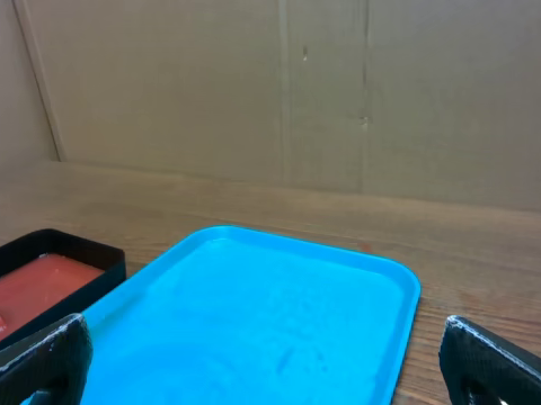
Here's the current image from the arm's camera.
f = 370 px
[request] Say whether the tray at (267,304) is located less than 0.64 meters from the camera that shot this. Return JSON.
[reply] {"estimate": true}
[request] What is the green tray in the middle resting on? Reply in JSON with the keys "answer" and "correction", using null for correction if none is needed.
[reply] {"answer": "a wooden surface", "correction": "The tray is bright blue, not green."}
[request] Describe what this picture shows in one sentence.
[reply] An empty bright blue tray sits on a wood-grain surface next to a black-rimmed container with a red inside, with cardboard walls behind and two dark gripper fingers at the lower edges.
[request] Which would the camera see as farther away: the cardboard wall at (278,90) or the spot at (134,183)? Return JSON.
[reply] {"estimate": "spot at (134,183)"}
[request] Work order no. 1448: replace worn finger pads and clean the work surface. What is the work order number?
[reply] The work order number is 1448.
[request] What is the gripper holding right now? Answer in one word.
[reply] Nothing
